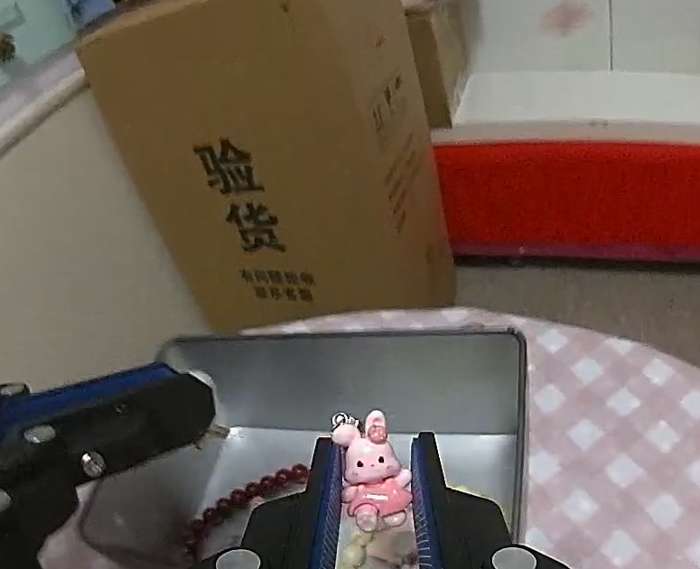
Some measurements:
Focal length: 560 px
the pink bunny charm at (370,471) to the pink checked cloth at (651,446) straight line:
14.0 cm
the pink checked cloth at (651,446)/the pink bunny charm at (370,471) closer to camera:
the pink bunny charm
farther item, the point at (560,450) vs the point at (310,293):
the point at (310,293)
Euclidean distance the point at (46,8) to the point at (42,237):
44.9 cm
